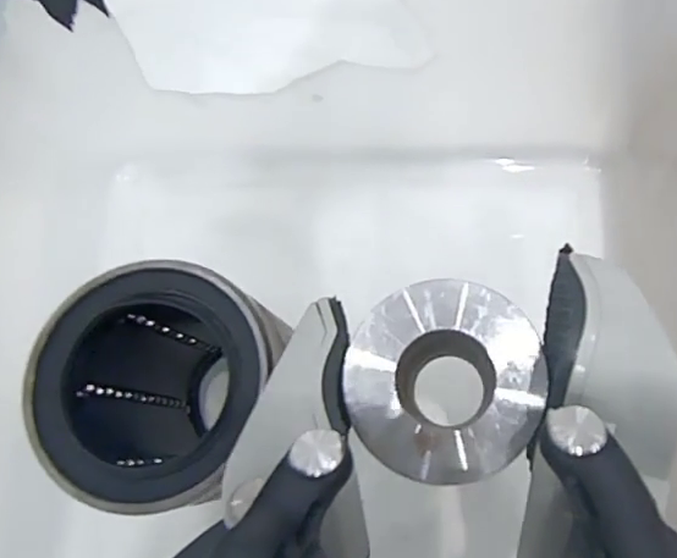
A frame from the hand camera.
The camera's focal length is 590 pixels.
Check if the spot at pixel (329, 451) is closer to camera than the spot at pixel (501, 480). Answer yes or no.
yes
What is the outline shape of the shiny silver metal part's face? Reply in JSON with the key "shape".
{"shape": "circle"}
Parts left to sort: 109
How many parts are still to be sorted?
109 parts
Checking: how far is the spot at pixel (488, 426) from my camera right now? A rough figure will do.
4 inches
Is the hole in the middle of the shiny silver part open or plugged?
The hole is open, and the white surface shows through it.
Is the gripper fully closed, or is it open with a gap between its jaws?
Open, around a metal part
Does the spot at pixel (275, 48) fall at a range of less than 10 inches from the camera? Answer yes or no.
yes
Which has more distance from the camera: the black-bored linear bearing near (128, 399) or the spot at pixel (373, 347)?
the black-bored linear bearing near (128, 399)
